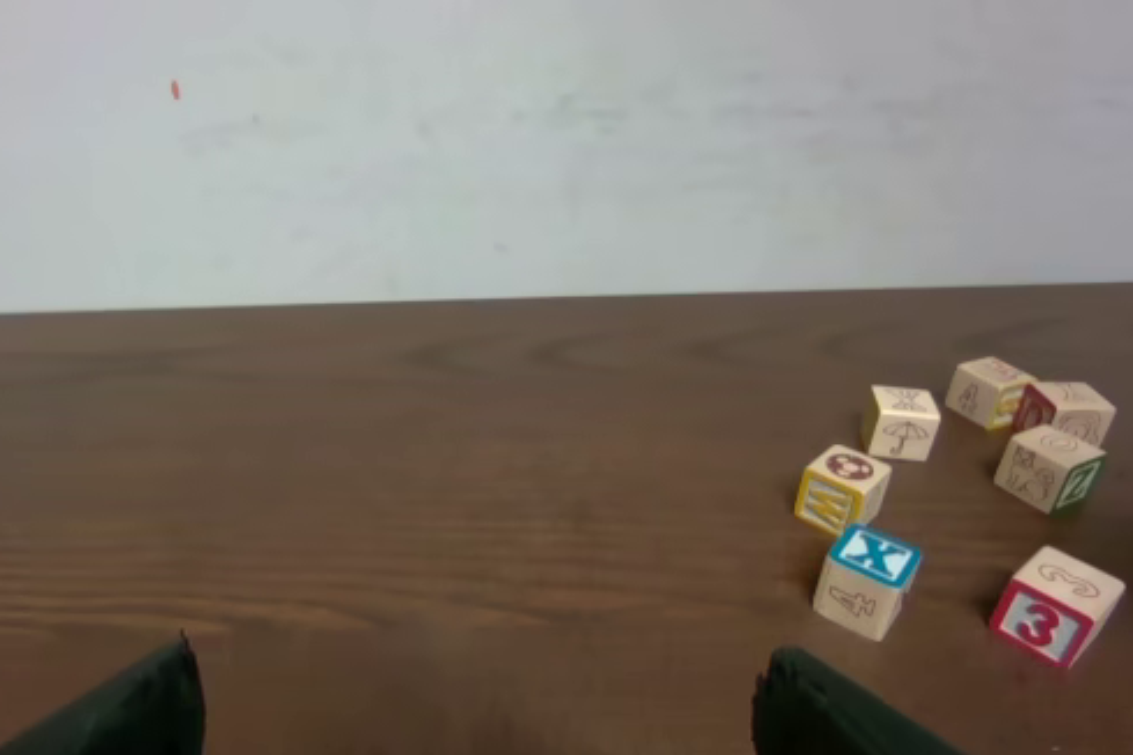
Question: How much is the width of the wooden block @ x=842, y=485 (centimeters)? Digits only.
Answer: 3.6

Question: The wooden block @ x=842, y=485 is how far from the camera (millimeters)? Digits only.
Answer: 345

